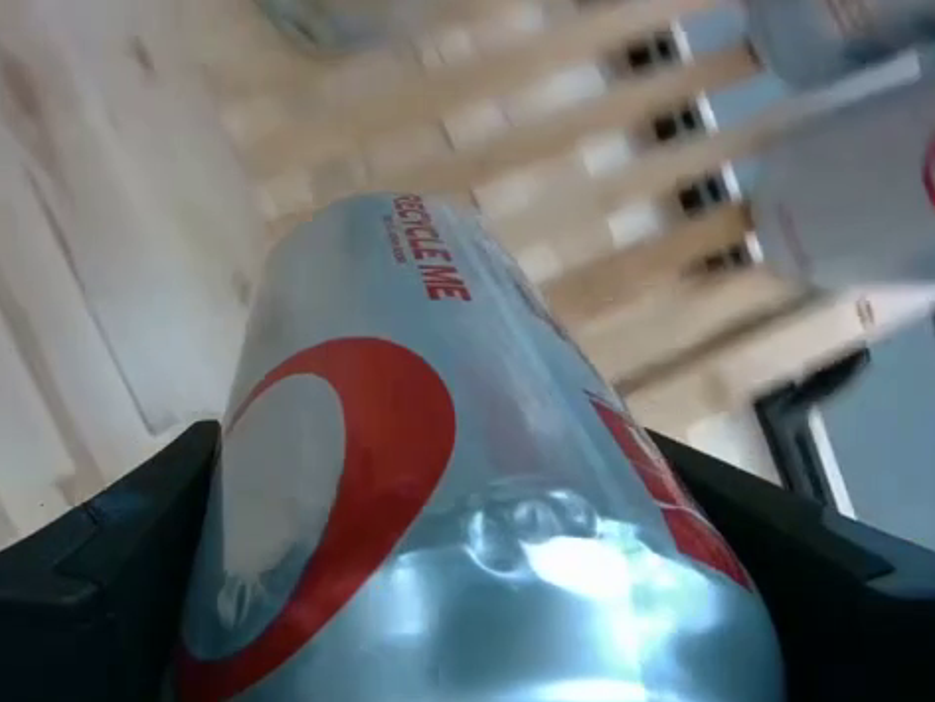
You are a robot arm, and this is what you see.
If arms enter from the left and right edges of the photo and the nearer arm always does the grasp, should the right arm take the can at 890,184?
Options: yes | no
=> yes
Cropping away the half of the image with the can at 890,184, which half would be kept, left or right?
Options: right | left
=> left
